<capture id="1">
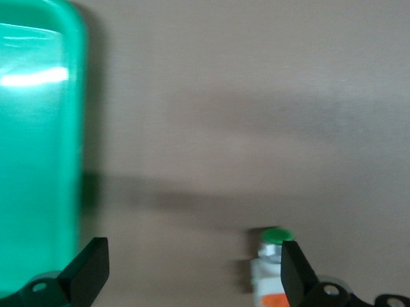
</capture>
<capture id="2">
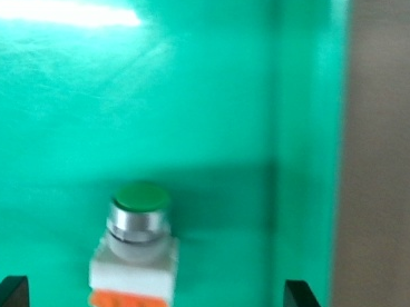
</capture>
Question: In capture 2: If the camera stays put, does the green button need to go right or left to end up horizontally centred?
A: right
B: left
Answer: A

